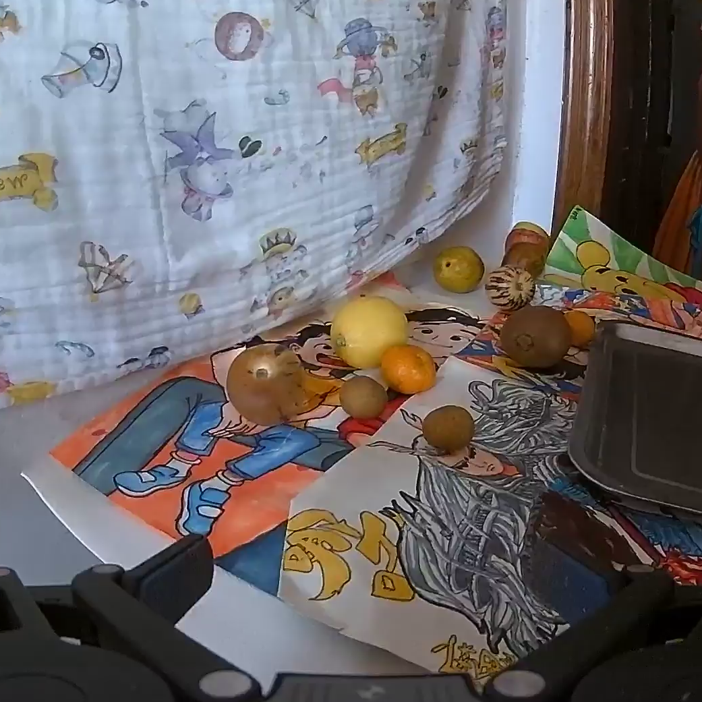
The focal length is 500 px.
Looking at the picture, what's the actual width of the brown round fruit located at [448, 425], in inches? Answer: About 1.2 inches
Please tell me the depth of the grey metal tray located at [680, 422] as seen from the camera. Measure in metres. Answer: About 0.328 metres
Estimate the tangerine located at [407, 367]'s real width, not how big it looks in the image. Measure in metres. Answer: About 0.037 metres
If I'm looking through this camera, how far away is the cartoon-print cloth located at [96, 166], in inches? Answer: About 8.4 inches
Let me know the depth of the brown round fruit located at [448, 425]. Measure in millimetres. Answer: About 284 millimetres
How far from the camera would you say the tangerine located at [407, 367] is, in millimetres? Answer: About 339 millimetres
